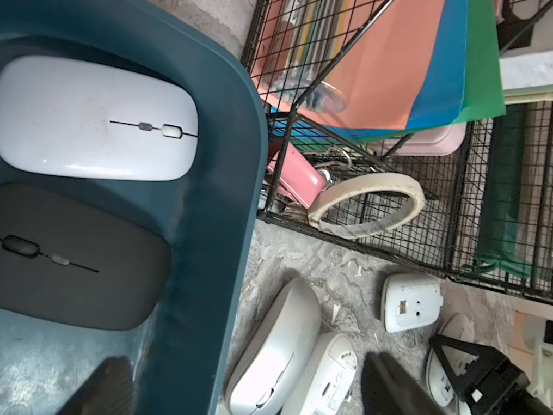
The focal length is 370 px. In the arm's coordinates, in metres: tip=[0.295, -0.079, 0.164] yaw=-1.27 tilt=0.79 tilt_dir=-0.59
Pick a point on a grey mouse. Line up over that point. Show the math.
Grey mouse: pixel (47, 257)
Where the gripper would land: (99, 260)
Offset right in the picture ≈ -0.024 m
Offset up in the picture ≈ 0.005 m
Picture right, in the arm's axes = (cos(yaw), sin(yaw)) = (cos(-1.27), sin(-1.27)) = (0.296, -0.955)
Picture up, in the arm's axes = (-sin(yaw), cos(yaw)) = (0.955, 0.296)
Move = offset right × picture right + offset up × picture up = -0.024 × (0.296, -0.955) + 0.005 × (0.955, 0.296) = (-0.002, 0.024) m
New position = tip + move = (0.295, -0.079) + (-0.002, 0.024) = (0.293, -0.055) m
Length of the move = √((-0.002)² + 0.024²) = 0.024 m
Lined up already (within 0.02 m)? 0.024 ≥ 0.02, so no
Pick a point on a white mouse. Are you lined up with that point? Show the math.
White mouse: pixel (84, 118)
Where the gripper would land: (99, 260)
Offset right in the picture ≈ -0.008 m
Offset up in the picture ≈ 0.069 m
Picture right, in the arm's axes = (cos(yaw), sin(yaw)) = (cos(-1.27), sin(-1.27)) = (0.296, -0.955)
Picture up, in the arm's axes = (-sin(yaw), cos(yaw)) = (0.955, 0.296)
Move = offset right × picture right + offset up × picture up = -0.008 × (0.296, -0.955) + 0.069 × (0.955, 0.296) = (0.064, 0.028) m
New position = tip + move = (0.295, -0.079) + (0.064, 0.028) = (0.359, -0.051) m
Length of the move = √(0.064² + 0.028²) = 0.070 m
Lined up (within 0.02 m)? 0.070 ≥ 0.02, so no
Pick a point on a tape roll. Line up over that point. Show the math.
Tape roll: pixel (378, 182)
Where the gripper would land: (99, 260)
Offset right in the picture ≈ 0.174 m
Offset up in the picture ≈ 0.033 m
Picture right, in the arm's axes = (cos(yaw), sin(yaw)) = (cos(-1.27), sin(-1.27)) = (0.296, -0.955)
Picture up, in the arm's axes = (-sin(yaw), cos(yaw)) = (0.955, 0.296)
Move = offset right × picture right + offset up × picture up = 0.174 × (0.296, -0.955) + 0.033 × (0.955, 0.296) = (0.083, -0.156) m
New position = tip + move = (0.295, -0.079) + (0.083, -0.156) = (0.378, -0.235) m
Length of the move = √(0.083² + (-0.156)²) = 0.177 m
Lined up already (within 0.02 m)? 0.177 ≥ 0.02, so no
